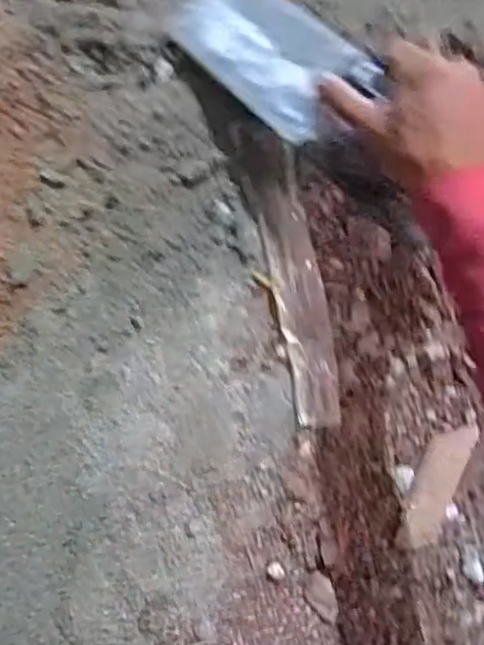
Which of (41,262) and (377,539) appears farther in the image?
(377,539)

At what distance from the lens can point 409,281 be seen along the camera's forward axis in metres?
0.66

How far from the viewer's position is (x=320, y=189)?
0.65m

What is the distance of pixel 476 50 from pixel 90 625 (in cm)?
63.9

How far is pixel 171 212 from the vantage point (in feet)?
1.99

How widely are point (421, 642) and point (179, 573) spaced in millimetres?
250

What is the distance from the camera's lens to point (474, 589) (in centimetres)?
66.2

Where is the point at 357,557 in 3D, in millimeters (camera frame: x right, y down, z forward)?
(110, 225, 640)

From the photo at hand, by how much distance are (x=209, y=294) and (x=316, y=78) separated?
0.641 ft

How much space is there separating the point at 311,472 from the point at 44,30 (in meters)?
0.45

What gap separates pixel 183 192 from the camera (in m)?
0.61

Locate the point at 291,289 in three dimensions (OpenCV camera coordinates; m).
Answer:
(0.044, -0.029, 0.624)

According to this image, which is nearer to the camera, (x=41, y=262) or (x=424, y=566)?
(x=41, y=262)

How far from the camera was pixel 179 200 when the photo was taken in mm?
608

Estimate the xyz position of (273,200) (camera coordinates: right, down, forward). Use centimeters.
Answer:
(2.8, -10.9, 62.9)

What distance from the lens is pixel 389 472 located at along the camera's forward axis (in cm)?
65.3

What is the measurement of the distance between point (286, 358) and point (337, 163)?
17.4cm

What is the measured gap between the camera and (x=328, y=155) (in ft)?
1.87

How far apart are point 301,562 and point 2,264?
1.266ft

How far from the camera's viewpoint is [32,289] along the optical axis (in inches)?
22.81

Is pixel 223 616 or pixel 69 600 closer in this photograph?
pixel 69 600
